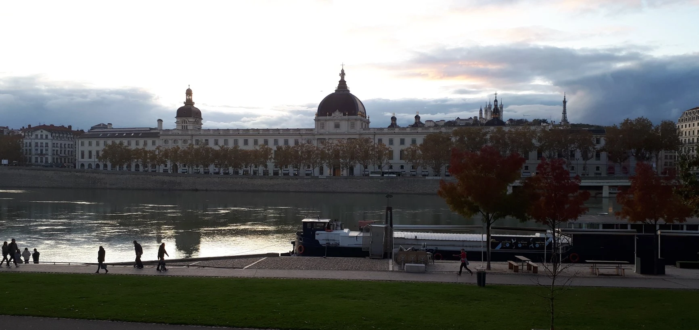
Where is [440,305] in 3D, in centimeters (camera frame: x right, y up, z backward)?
(240, -370, -1517)

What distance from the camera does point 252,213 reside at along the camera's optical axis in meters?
56.8

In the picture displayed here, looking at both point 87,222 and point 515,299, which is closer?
point 515,299

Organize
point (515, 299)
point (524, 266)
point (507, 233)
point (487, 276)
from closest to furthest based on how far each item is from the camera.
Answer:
point (515, 299)
point (487, 276)
point (524, 266)
point (507, 233)

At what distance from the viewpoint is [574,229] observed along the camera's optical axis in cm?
2806

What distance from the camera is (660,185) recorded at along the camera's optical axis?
24.9 meters

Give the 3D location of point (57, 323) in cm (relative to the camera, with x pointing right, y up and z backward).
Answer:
(-661, -358, -1304)

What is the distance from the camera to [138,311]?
14062mm

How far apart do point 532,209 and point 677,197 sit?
7065mm

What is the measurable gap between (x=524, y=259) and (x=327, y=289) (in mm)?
9149

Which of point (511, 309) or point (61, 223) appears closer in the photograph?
point (511, 309)

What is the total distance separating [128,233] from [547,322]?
34208mm

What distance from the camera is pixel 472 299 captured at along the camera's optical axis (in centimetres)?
1609

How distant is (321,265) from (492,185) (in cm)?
762

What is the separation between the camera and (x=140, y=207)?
62.8 metres

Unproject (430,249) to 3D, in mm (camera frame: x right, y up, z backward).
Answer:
(4052, -4234, -28859)

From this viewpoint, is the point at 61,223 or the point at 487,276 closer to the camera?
the point at 487,276

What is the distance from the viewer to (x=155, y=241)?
37188 millimetres

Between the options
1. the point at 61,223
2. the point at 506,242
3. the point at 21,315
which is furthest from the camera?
the point at 61,223

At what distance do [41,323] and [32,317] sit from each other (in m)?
0.70

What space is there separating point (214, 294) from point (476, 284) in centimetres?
824

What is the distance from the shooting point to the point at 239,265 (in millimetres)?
23062

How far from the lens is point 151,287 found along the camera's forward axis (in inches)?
672
